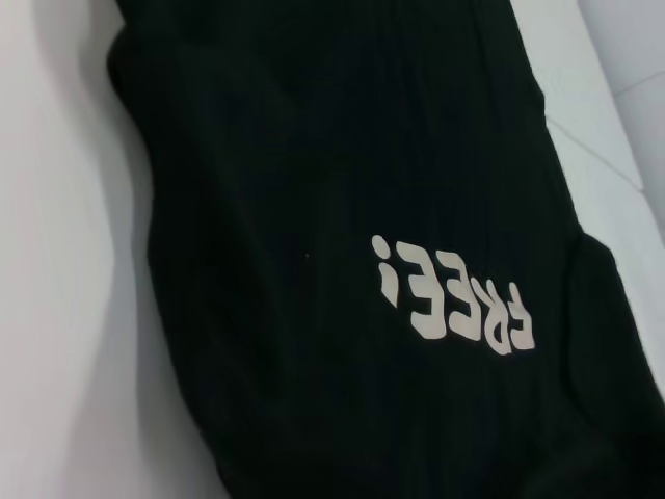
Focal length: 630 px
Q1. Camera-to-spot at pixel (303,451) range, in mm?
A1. 217 mm

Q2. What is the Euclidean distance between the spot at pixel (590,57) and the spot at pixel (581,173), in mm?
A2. 324 mm

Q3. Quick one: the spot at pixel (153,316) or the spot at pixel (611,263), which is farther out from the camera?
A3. the spot at pixel (611,263)

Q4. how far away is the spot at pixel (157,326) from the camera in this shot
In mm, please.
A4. 204 mm

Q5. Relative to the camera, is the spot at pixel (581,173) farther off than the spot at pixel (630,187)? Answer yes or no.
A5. no

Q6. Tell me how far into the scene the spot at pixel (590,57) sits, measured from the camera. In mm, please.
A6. 895 mm

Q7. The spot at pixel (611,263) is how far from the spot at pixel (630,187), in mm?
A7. 326 mm

